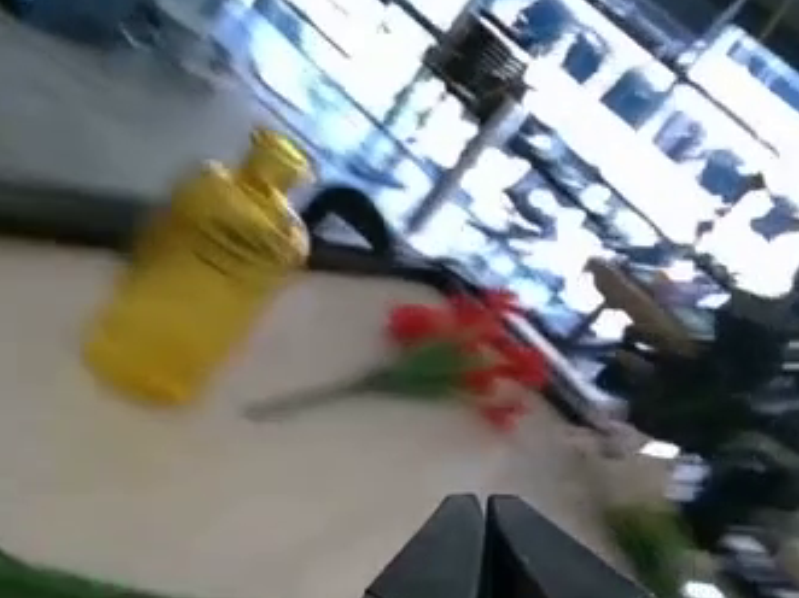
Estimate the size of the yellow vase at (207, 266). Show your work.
Real size ~ 13.4 cm
Endpoints: (113, 385), (299, 151)
Size in the image = sqrt((299 - 113)**2 + (385 - 151)**2) = 299 px
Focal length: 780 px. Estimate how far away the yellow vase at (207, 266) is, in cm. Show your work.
Depth = focal length * real size / size in the image = 780 * 13.4 / 299 = 35.0 cm
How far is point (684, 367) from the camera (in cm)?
59.6
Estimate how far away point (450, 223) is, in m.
4.23
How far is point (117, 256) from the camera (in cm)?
44.4
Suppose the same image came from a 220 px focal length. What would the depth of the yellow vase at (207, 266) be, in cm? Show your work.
Depth = focal length * real size / size in the image = 220 * 13.4 / 299 = 9.9 cm
